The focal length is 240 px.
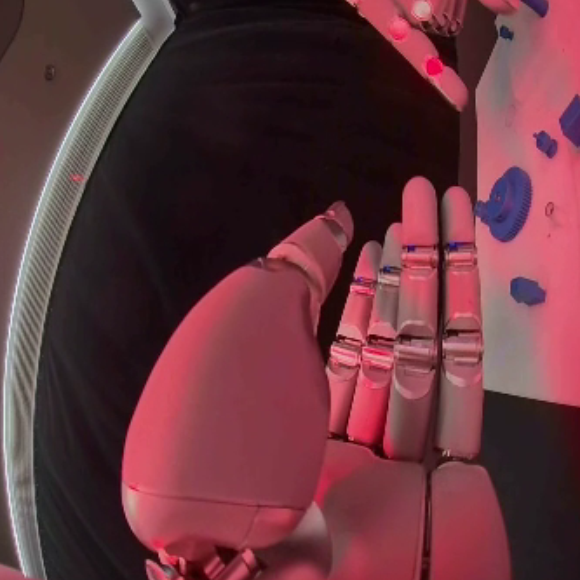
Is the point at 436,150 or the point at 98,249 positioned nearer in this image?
the point at 436,150

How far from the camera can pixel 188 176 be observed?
75.4cm

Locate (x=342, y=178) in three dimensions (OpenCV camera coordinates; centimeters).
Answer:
(14.5, -25.1, 62.9)

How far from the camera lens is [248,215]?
67.4 cm

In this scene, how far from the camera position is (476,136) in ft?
0.854

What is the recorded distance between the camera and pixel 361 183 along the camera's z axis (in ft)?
2.013

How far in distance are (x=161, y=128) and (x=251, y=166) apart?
1.733ft

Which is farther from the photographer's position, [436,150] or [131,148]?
[131,148]

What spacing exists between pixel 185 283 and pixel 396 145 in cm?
71.2

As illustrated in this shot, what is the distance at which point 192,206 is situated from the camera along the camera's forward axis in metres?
0.727

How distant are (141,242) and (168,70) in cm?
81.2

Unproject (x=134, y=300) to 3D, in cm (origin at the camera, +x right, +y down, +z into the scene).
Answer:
(-53.9, 2.5, 72.4)

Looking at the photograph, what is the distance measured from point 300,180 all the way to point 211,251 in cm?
30.8

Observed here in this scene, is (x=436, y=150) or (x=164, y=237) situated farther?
(x=164, y=237)

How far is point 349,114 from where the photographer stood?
2.160 ft

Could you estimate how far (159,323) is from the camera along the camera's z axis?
0.687 metres

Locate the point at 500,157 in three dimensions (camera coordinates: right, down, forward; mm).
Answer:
(242, -126, 192)

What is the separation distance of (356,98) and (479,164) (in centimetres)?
55.6

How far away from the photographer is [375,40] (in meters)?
0.690

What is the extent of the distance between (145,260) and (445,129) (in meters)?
1.055

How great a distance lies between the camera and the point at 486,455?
133 mm
